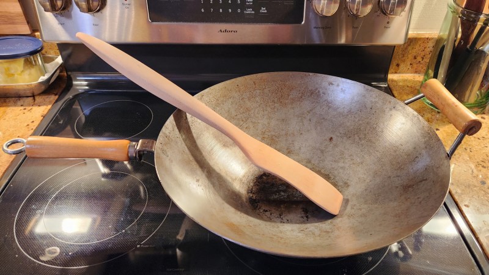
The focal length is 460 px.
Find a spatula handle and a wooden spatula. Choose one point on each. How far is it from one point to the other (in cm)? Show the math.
Spatula handle: pixel (162, 87), depth ≈ 56.2 cm
Wooden spatula: pixel (221, 124), depth ≈ 57.0 cm
Gap across the image ≈ 8.5 cm
Depth gap = 57.0 − 56.2 = 0.8 cm
Straight-line distance = √(gap across the image² + depth gap²) = √(8.5² + 0.8²) = 8.5 cm
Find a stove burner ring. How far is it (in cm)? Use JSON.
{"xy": [72, 249], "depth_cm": 52.2}
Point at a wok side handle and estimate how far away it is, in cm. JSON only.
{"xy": [74, 148], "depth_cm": 53.2}
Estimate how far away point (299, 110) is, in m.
0.666
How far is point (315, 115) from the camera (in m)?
0.664
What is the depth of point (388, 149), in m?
0.602
